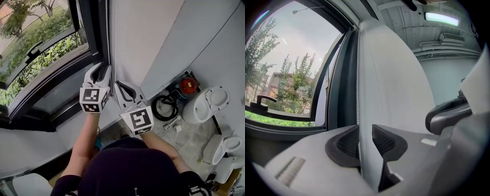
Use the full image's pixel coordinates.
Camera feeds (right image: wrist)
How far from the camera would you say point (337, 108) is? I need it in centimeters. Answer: 17.5 centimeters
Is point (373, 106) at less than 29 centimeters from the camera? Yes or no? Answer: yes
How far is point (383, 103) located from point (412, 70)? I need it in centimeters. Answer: 12.5 centimeters
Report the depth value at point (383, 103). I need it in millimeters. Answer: 159 millimeters
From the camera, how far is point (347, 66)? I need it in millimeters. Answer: 222 millimeters
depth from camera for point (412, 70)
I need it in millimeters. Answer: 129 millimeters
